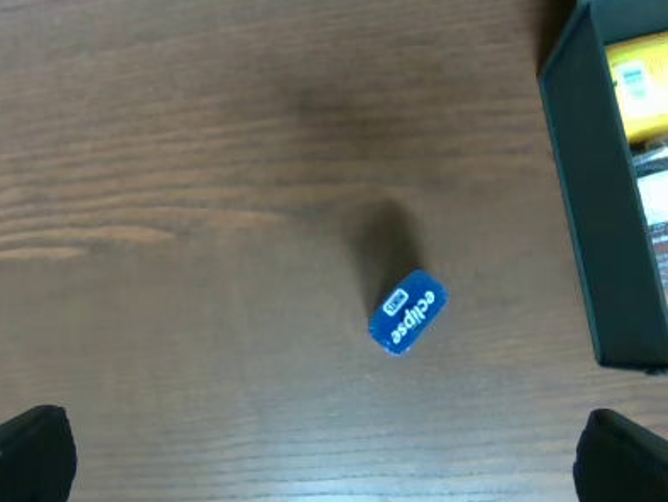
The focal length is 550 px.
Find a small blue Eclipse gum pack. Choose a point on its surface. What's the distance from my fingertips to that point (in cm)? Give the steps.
Where the fingertips would meet: at (314, 437), depth ≈ 9.5 cm
Small blue Eclipse gum pack: at (411, 307), depth ≈ 25.2 cm
Forward = object depth - fingertip depth = 25.2 - 9.5 = 15.7 cm
Right of the fingertips ≈ 4.3 cm
Down from the fingertips ≈ -0.4 cm
Distance = √(forward² + right² + down²) = √(15.7² + 4.3² + (-0.4)²) = 16.3 cm
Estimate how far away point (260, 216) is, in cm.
35.0
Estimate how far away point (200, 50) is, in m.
0.376
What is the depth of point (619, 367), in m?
0.285
